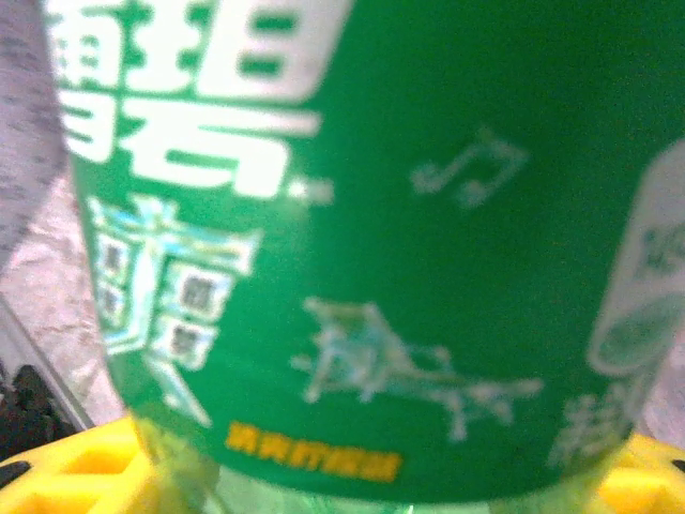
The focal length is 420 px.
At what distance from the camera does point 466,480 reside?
0.200ft

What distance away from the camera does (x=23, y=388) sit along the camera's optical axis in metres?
0.484

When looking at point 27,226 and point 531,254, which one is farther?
point 27,226

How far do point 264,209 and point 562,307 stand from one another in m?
0.041

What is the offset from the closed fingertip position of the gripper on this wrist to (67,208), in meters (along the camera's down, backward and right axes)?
(-0.103, -0.473, -0.379)

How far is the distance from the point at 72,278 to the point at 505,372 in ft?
1.931

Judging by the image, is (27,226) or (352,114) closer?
(352,114)

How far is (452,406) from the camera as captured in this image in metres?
0.057

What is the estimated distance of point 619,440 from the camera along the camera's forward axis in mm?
62

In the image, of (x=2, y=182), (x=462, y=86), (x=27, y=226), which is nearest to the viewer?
(x=462, y=86)

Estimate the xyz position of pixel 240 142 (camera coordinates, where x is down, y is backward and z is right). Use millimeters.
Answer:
(-14, -53, -13)

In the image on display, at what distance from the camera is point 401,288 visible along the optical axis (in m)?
0.053

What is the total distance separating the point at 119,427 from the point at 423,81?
0.248 ft

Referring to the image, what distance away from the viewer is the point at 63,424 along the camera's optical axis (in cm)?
44.7

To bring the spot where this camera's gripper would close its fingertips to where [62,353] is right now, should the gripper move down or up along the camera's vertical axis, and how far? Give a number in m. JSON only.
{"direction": "down", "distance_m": 0.078}

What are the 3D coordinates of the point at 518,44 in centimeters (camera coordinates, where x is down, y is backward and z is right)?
(-2.4, -4.6, 1.9)

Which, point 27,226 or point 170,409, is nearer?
point 170,409

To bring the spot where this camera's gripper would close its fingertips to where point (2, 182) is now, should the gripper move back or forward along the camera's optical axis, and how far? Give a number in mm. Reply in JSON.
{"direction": "forward", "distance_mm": 498}

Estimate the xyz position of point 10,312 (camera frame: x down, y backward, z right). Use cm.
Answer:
(7.5, -56.5, -45.6)

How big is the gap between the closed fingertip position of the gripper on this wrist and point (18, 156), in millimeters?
706

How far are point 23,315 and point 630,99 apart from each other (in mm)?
684

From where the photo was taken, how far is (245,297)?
0.057m

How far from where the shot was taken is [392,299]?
0.175ft

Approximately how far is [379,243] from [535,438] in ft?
0.123

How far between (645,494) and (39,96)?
2.459ft

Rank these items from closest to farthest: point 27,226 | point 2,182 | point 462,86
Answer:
point 462,86 → point 2,182 → point 27,226

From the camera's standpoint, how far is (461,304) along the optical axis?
0.175 ft
